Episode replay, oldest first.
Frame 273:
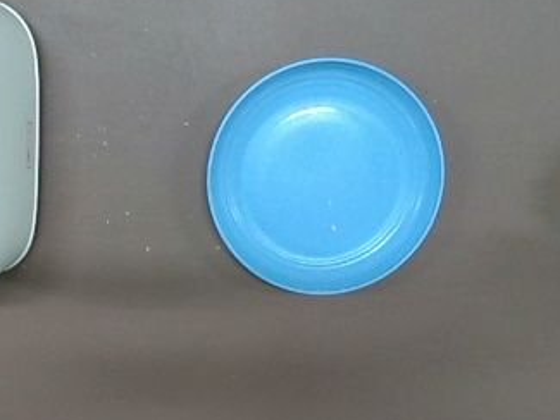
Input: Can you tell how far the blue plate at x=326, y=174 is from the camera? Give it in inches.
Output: 23.3 in.
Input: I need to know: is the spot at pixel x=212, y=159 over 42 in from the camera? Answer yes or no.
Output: No.
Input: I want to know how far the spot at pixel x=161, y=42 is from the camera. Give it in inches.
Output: 22.3 in.
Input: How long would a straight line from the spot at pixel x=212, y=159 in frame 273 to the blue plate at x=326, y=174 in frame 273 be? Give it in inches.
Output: 4.0 in.
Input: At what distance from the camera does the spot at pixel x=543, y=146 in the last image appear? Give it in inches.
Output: 24.3 in.
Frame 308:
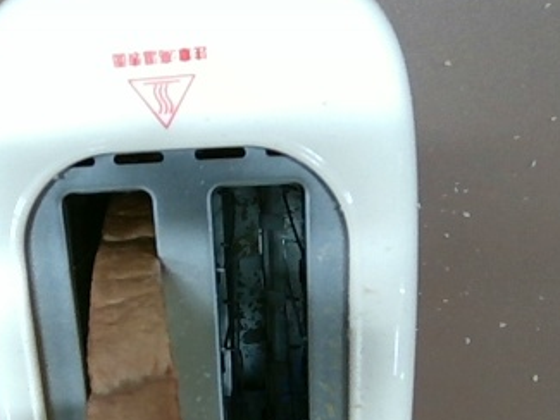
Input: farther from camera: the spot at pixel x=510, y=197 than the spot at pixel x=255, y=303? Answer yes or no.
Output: Yes.
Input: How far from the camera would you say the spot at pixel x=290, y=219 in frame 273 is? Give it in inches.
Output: 23.3 in.
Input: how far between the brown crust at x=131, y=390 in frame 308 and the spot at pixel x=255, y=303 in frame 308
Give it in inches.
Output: 2.8 in.
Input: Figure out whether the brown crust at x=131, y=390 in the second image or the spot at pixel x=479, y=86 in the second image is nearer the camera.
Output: The brown crust at x=131, y=390 in the second image.
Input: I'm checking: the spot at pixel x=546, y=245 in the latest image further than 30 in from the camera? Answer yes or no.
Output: No.
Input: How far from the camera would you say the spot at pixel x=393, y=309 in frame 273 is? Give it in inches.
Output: 24.5 in.
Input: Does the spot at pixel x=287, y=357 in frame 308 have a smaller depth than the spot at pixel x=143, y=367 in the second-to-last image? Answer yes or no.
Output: Yes.
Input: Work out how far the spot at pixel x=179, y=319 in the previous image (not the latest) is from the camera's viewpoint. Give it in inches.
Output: 23.7 in.
